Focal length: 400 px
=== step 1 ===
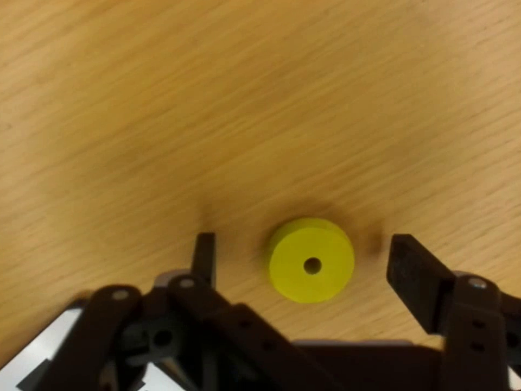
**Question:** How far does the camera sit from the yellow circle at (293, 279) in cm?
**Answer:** It's about 15.9 centimeters away.

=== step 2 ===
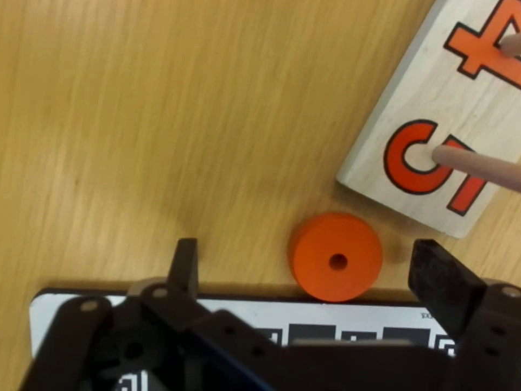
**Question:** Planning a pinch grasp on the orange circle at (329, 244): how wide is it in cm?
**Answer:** Around 3.8 centimeters, I'd say.

